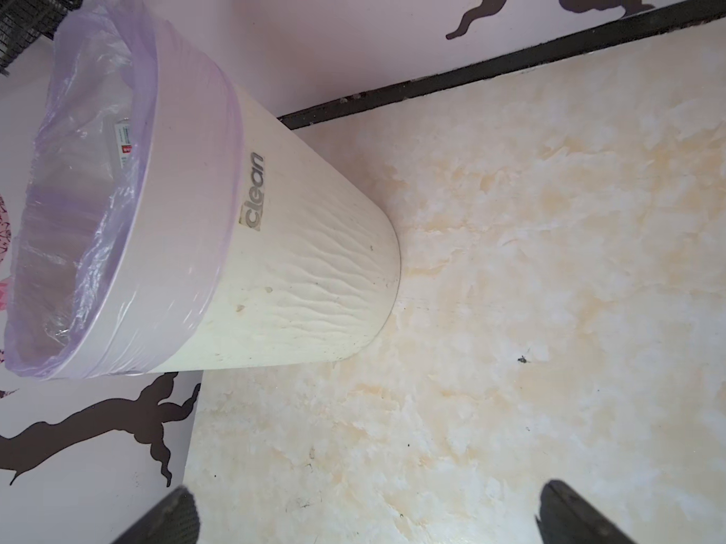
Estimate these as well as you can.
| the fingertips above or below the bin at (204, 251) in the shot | below |
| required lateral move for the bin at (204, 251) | left |
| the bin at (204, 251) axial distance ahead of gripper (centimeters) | 15 |
